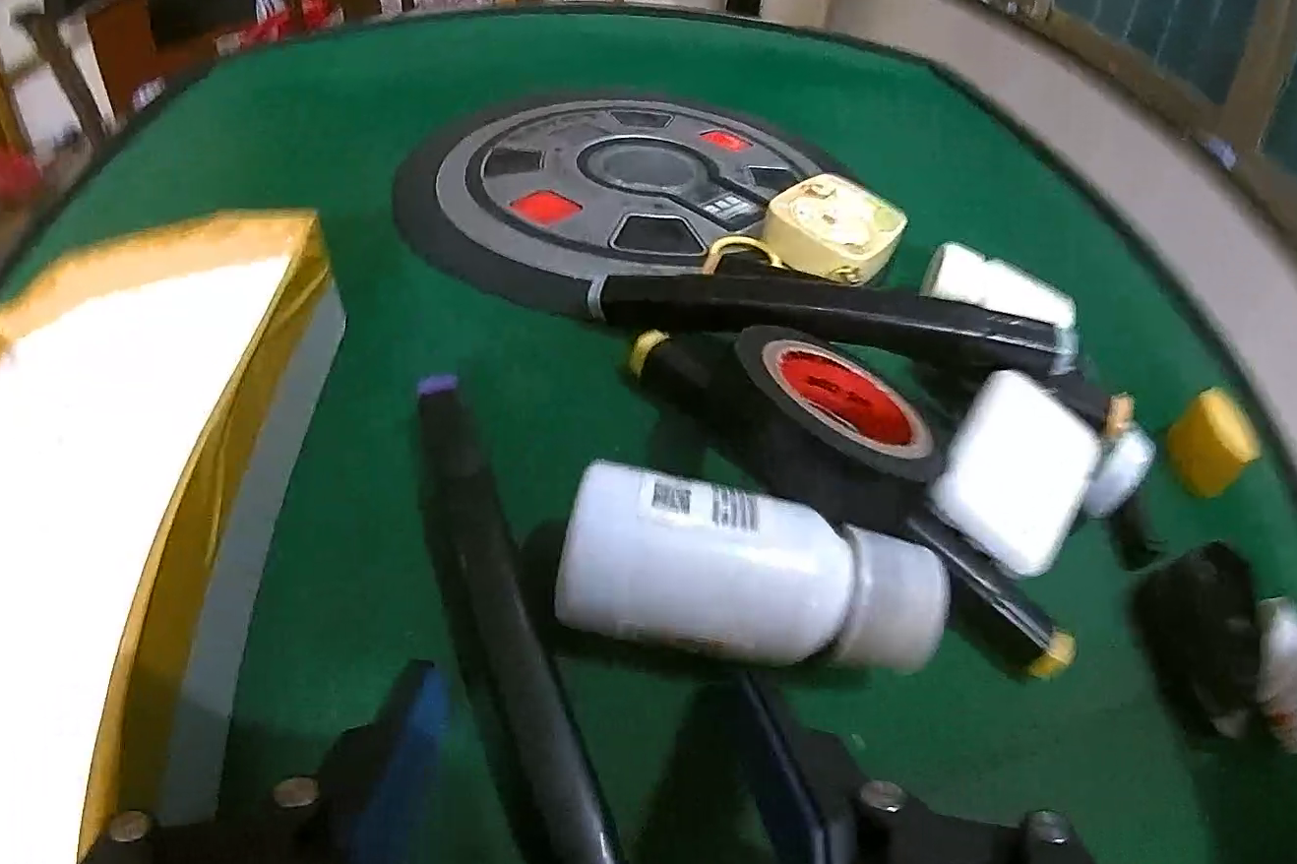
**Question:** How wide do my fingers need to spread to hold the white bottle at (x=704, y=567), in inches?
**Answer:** 1.3 inches.

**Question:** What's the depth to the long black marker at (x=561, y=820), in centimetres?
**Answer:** 10.4 centimetres.

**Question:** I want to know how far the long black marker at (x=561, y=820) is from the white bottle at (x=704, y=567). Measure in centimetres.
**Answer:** 5.6 centimetres.

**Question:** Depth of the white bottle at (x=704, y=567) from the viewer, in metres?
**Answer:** 0.114 metres.

